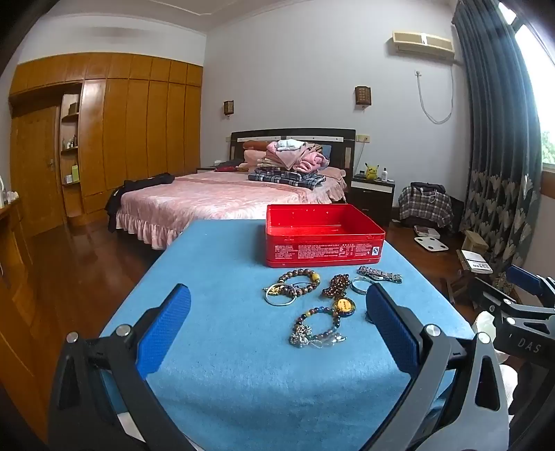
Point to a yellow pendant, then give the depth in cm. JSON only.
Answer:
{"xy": [343, 306], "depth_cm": 28.5}

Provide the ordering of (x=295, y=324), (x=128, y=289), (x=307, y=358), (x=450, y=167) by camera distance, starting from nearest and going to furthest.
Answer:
(x=307, y=358) < (x=295, y=324) < (x=128, y=289) < (x=450, y=167)

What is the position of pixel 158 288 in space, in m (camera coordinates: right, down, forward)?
(-0.212, 0.106, 0.321)

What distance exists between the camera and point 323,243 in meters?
0.388

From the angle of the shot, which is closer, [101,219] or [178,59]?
[101,219]

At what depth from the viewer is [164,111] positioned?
8.971 feet

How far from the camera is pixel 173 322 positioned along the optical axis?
84 millimetres

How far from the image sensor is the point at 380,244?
397 millimetres

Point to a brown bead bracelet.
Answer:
[299,277]

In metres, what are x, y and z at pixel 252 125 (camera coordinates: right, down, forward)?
(-0.404, -1.546, 2.948)

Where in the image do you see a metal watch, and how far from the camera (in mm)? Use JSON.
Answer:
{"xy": [380, 273], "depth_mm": 361}

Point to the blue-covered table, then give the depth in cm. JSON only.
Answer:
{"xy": [225, 364], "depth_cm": 19.9}

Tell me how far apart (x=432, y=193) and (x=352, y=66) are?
5.878 feet

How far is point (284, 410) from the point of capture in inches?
5.79

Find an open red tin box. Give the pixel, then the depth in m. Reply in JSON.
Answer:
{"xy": [324, 251], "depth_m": 0.394}

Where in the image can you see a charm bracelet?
(317, 328)

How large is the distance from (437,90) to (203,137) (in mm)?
3789

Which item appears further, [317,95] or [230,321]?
[317,95]

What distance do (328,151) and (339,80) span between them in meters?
0.979

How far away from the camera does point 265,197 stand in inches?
47.10

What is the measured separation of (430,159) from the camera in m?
1.913

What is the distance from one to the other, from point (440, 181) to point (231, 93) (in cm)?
329.4

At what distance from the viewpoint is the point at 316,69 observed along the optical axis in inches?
87.21
